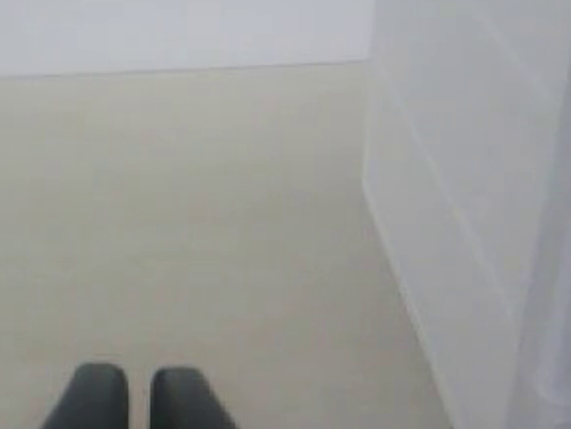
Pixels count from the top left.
Input: Tell me if the point at (x=487, y=46) is farther away than the point at (x=315, y=62).
Output: No.
Input: Which is farther from the spot the photo was taken from, the point at (x=307, y=271) or the point at (x=145, y=376)?
Output: The point at (x=307, y=271) is further.
Input: What's the z-distance of the point at (x=325, y=121) from the camera? A rough figure will do.
Output: 61 centimetres.
Input: Tell me: the point at (x=532, y=297) or the point at (x=234, y=190), which is nearer the camera?
Output: The point at (x=532, y=297) is closer to the camera.
Input: How far off is the point at (x=307, y=271) from the point at (x=234, y=190)? A rough figure will do.
Output: I'd say 9 centimetres.
